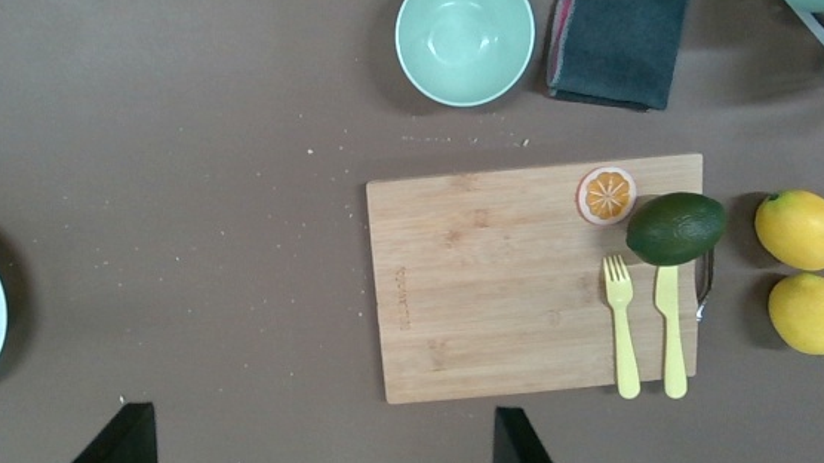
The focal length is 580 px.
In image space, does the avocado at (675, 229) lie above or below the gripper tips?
above
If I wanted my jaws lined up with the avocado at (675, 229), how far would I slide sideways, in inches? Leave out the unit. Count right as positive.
11.3
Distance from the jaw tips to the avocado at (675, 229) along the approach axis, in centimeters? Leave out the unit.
34.2
